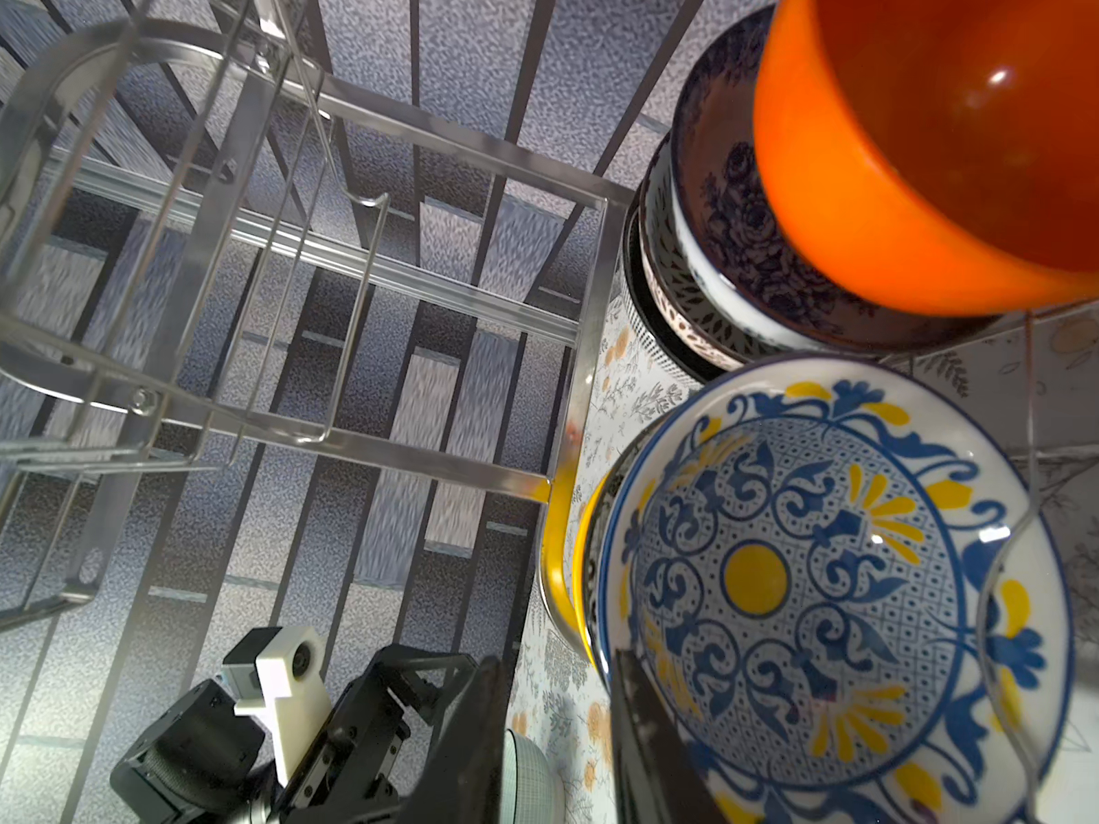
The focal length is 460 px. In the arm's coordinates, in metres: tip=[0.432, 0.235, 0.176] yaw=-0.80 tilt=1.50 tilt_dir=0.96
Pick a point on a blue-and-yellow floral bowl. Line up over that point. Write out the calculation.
Blue-and-yellow floral bowl: at (817, 505)
Going straight down, the gripper lands at: (969, 758)
Error right in the picture ≈ 0.010 m (as if seen from straight overhead; perspective puts the point's pixel left of the landing spot)
Error up in the picture ≈ 0.066 m
Picture right, in the arm's axes = (cos(yaw), sin(yaw)) = (cos(-0.80), sin(-0.80)) = (0.697, -0.717)
Picture up, in the arm's axes = (-sin(yaw), cos(yaw)) = (0.717, 0.697)
Move = error right × picture right + error up × picture up = 0.010 × (0.697, -0.717) + 0.066 × (0.717, 0.697) = (0.054, 0.039) m
Goal = tip + move = (0.432, 0.235) + (0.054, 0.039) = (0.486, 0.274) m
Distance to move = √(0.054² + 0.039²) = 0.067 m
Lined up before the move (within 0.02 m)? 0.067 ≥ 0.02, so no
